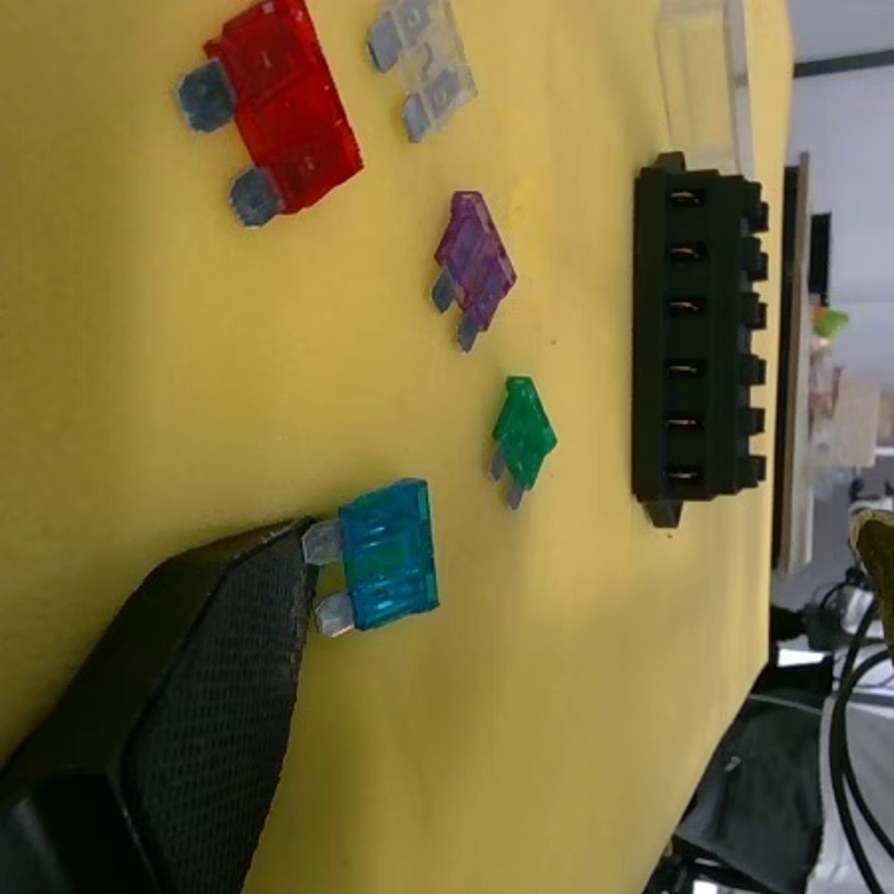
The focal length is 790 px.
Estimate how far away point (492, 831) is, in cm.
14.9
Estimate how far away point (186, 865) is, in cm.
6.2
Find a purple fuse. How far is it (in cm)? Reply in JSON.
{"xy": [476, 277], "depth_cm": 13.3}
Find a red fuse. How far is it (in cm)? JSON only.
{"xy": [263, 78], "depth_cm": 8.4}
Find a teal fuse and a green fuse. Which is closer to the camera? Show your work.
Teal fuse: at (379, 536), depth ~ 10.1 cm
Green fuse: at (524, 437), depth ~ 15.5 cm
Comparison: 10.1 < 15.5
Answer: teal fuse
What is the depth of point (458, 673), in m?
0.135
